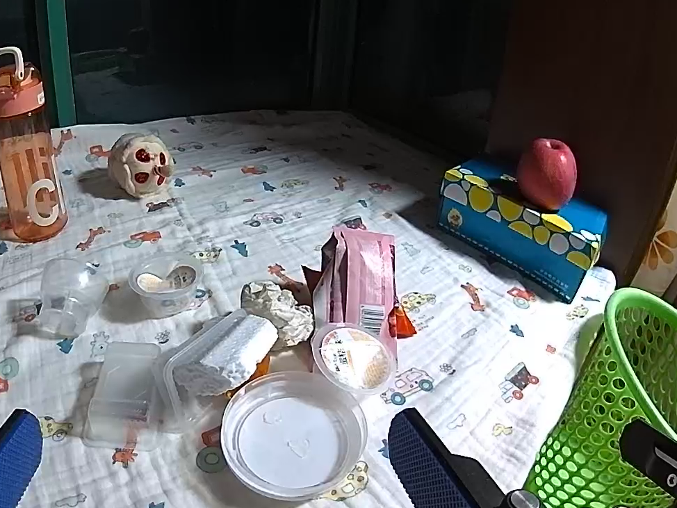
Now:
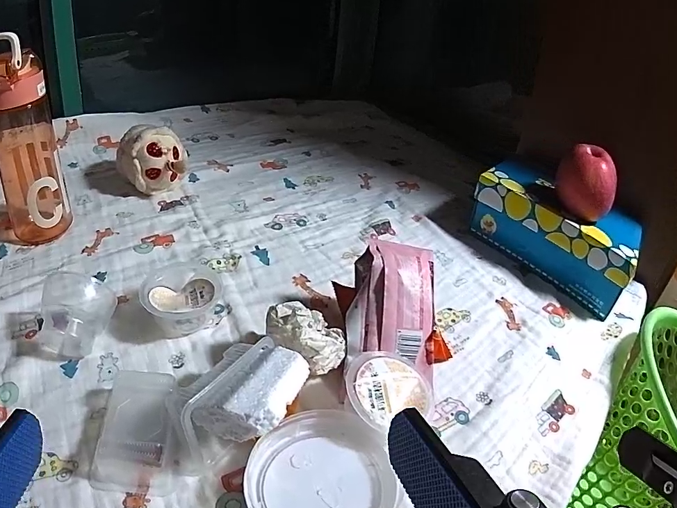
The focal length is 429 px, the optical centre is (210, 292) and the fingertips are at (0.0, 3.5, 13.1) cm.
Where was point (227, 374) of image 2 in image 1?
[204, 338]
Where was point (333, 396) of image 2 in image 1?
[303, 364]
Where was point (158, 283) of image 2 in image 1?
[145, 270]
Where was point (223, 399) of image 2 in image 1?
[200, 357]
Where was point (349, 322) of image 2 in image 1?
[316, 298]
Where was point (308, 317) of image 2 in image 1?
[277, 293]
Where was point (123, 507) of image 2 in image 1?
[112, 461]
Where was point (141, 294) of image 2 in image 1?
[130, 280]
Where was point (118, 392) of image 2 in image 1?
[109, 362]
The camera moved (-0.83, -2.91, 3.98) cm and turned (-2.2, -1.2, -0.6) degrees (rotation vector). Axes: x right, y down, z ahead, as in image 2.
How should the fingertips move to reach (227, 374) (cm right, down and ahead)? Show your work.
Same point in image 1: (204, 338)
Lens distortion: small
Without the rotation = (204, 338) rotated by (2.2, 1.2, 0.6) degrees = (213, 321)
Parallax in y = 321 - 374 = -53 px
Pixels from centre = 321 - 292 = 29 px
Depth = (focal length × move down - pixels from centre × move ahead) / parallax = (429 × (-2.91) - 29 × 3.98) / (-53) = (-1248.39 - 115.42) / (-53) = -1363.81 / (-53) = 25.7 cm
Right of the camera = (x - centre x) × depth / focal length = (227 - 210) × 25.7 / 429 = 1.0 cm
Down from the camera = (y - centre y) × depth / focal length = (374 - 292) × 25.7 / 429 = 4.9 cm
From the fingertips = (right, down, depth) - fingertips = (1.0, 4.9, 25.7) - (0.0, 3.5, 13.1) = (1.0, 1.4, 12.6) cm
Would the fingertips close on that exact spot? no
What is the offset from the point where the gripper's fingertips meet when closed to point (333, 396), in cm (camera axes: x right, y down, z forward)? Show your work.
Same point in image 1: (303, 364)
Lens distortion: small
Without the rotation = (303, 364) rotated by (2.2, 1.2, 0.6) degrees = (311, 348)
Parallax in y = 348 - 396 = -48 px
Pixels from centre = 348 - 292 = 56 px
Depth = (focal length × move down - pixels from centre × move ahead) / parallax = (429 × (-2.91) - 56 × 3.98) / (-48) = (-1248.39 - 222.88) / (-48) = -1471.27 / (-48) = 30.7 cm
Right of the camera ≈ 9.2 cm
Down from the camera ≈ 7.8 cm
From the fingertips = (right, down, depth) - fingertips = (9.2, 7.8, 30.7) - (0.0, 3.5, 13.1) = (9.2, 4.3, 17.6) cm
Would the fingertips close on that exact spot? no
